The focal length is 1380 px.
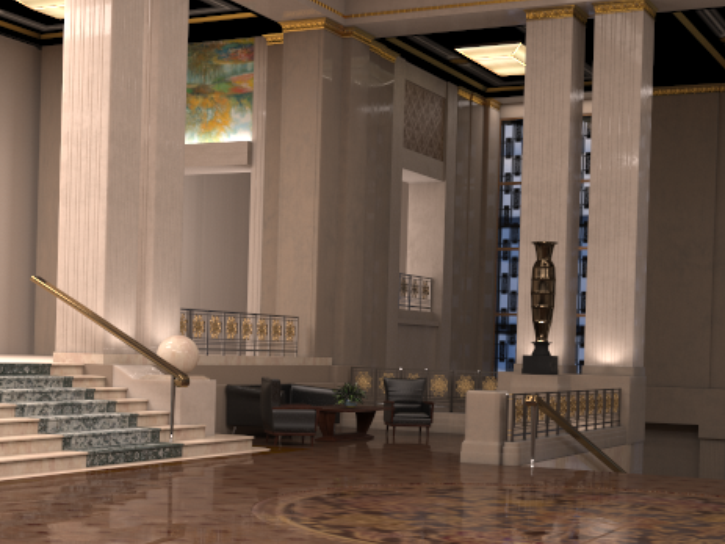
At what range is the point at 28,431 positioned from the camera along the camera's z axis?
1337cm

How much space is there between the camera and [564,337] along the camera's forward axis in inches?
814

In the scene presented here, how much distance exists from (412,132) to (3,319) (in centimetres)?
802

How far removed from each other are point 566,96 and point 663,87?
6761 mm

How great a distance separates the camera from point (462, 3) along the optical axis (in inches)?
842

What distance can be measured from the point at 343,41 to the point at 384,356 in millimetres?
5408

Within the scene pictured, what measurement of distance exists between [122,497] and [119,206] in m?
6.44

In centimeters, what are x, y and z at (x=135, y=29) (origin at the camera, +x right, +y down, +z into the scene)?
(-278, -296, 1689)

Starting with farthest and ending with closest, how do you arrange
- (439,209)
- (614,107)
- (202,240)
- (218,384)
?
(202,240)
(439,209)
(614,107)
(218,384)

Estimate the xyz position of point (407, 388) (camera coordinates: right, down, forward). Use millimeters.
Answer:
(662, 1717, 20433)

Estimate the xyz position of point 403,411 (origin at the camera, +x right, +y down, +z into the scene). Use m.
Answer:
(0.59, 2.04, 20.19)

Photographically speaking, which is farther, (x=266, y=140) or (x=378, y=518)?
(x=266, y=140)

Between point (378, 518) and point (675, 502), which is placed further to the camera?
point (675, 502)

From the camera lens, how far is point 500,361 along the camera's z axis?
28.7 metres

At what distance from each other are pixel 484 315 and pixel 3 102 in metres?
10.6

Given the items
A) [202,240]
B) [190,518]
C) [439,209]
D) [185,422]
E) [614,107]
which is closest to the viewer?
[190,518]

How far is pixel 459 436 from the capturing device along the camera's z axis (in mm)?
20277

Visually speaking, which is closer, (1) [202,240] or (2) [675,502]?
(2) [675,502]

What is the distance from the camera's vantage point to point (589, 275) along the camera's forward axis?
20505 millimetres

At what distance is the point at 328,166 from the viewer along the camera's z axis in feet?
71.8

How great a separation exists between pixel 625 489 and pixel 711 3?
10.00m

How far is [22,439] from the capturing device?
12.8 metres

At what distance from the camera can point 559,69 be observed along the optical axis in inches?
823
